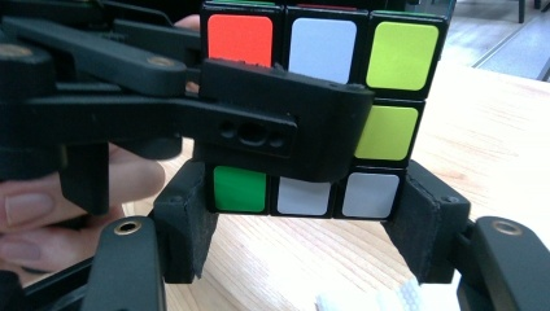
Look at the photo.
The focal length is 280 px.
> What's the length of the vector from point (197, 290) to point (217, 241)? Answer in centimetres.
Just about 4.0 centimeters.
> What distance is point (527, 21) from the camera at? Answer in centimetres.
Estimated at 239.9 centimeters.
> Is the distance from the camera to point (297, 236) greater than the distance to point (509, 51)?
No
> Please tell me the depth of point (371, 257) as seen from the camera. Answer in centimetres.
About 20.1 centimeters from the camera.
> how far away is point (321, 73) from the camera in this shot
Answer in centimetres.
Estimated at 7.1 centimeters.
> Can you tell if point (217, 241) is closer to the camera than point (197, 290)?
No
